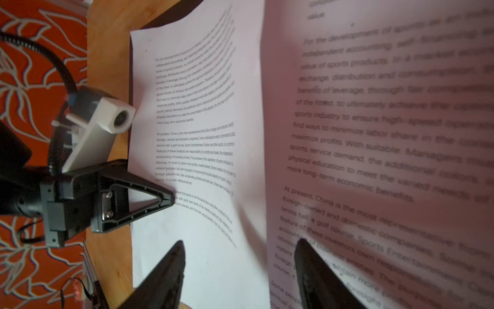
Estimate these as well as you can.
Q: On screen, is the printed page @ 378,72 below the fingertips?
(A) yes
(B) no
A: (B) no
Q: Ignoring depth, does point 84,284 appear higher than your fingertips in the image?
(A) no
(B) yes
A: (A) no
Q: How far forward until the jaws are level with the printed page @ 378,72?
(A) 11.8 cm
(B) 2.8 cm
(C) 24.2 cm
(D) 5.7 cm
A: (B) 2.8 cm
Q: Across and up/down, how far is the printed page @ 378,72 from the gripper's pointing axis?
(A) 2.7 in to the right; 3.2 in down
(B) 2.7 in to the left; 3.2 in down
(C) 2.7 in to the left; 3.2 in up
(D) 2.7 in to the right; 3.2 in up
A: (D) 2.7 in to the right; 3.2 in up
